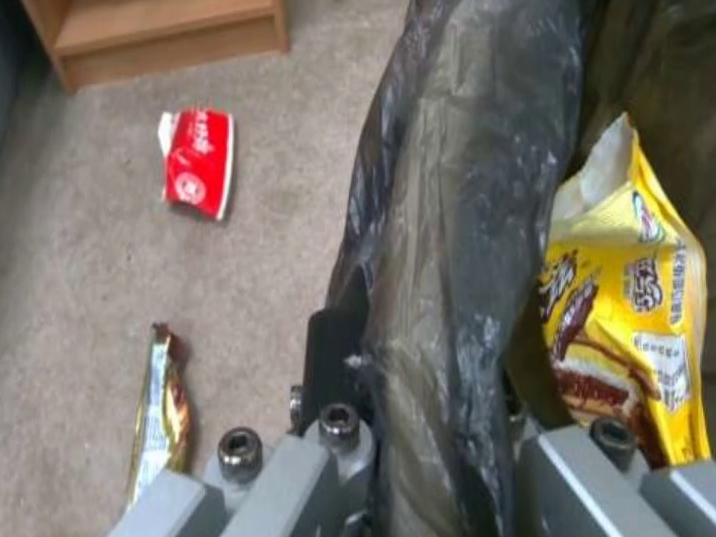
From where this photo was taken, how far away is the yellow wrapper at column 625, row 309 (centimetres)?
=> 23.7 centimetres
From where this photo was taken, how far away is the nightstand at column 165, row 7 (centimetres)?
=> 85.8 centimetres
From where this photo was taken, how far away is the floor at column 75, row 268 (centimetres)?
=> 67.8 centimetres
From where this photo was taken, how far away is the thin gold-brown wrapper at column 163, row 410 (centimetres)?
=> 54.0 centimetres
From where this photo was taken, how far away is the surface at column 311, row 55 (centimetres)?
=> 87.1 centimetres
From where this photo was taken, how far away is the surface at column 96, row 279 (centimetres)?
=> 66.5 centimetres
